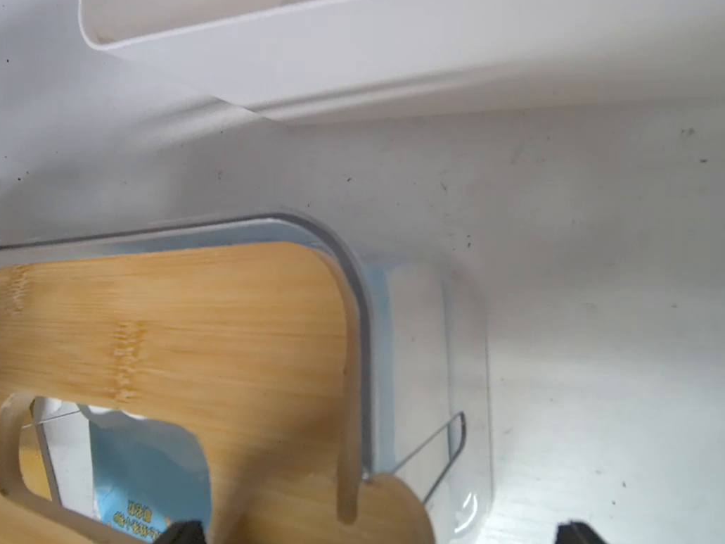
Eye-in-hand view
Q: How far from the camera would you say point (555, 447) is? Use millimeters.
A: 174 mm
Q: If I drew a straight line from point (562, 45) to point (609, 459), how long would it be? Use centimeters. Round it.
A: 13 cm
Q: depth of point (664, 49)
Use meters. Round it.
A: 0.12 m
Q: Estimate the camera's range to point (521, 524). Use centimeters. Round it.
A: 18 cm
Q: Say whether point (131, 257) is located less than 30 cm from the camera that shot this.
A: Yes
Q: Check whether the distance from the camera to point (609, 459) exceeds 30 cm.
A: No
